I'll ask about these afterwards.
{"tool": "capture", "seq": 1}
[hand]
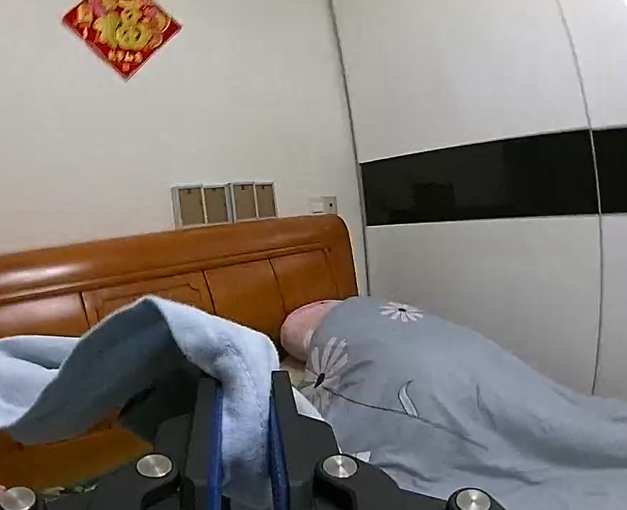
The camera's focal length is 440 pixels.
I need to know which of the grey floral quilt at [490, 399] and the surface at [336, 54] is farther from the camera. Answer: surface at [336, 54]
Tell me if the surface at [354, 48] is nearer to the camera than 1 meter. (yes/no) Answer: No.
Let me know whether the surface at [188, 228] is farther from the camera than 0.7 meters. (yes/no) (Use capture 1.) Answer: Yes.
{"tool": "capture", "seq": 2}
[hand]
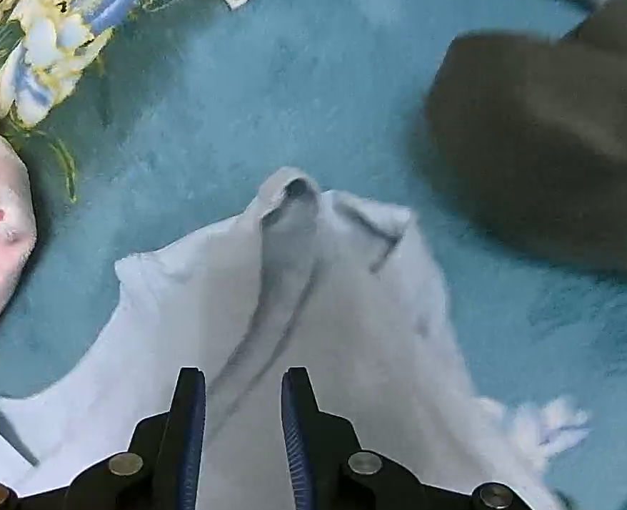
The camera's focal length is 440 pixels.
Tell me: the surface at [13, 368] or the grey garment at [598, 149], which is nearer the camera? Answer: grey garment at [598, 149]
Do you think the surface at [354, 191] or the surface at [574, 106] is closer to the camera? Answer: surface at [574, 106]
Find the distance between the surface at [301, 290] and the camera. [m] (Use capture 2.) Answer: 0.18
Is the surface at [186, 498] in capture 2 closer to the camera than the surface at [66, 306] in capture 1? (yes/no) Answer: Yes.
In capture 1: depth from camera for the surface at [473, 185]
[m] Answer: 1.68
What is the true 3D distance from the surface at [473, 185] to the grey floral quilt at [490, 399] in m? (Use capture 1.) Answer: 0.97
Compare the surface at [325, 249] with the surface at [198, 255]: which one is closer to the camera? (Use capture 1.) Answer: surface at [198, 255]
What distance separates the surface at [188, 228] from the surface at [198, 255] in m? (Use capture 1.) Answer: 0.13
